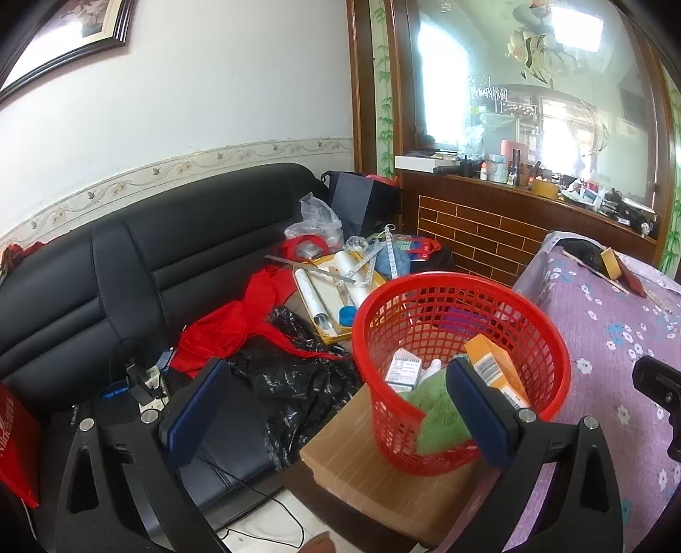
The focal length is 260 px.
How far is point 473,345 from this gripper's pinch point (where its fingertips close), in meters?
0.199

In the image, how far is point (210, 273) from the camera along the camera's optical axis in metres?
0.817

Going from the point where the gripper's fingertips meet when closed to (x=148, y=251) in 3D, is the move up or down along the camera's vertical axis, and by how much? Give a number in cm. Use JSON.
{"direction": "up", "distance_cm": 13.8}

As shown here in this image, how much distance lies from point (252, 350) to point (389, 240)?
2.172ft

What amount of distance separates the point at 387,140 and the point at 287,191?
62.1 cm

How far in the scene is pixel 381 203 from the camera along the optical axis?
3.492ft

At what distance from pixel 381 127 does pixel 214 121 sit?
0.831 meters

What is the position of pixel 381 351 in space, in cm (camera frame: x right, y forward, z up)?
(4.8, 28.3, -7.5)

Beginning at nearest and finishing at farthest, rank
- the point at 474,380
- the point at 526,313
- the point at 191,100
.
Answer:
the point at 474,380 → the point at 526,313 → the point at 191,100

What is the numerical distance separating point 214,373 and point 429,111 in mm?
1420

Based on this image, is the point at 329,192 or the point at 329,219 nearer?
the point at 329,219

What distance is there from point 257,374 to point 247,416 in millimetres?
106

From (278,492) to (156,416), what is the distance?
0.533 m

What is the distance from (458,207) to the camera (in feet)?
3.087

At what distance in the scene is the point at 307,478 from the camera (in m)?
0.344

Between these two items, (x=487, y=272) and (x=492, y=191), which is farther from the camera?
(x=487, y=272)

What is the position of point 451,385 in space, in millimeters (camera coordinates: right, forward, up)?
(49, 101, -44)

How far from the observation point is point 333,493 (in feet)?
0.995

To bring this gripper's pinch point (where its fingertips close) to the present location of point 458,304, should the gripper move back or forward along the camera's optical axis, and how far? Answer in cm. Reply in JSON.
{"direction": "forward", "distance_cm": 15.8}

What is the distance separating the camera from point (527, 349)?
0.727 ft

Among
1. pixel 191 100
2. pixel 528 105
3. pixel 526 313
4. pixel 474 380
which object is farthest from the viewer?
pixel 191 100

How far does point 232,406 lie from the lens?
0.519m

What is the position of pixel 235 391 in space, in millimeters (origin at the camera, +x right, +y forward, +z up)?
(-248, 556, -257)

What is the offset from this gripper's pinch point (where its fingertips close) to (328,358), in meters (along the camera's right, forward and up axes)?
(-0.024, 0.500, -0.149)

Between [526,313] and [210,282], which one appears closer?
[526,313]

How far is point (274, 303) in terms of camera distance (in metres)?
0.804

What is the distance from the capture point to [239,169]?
1052mm
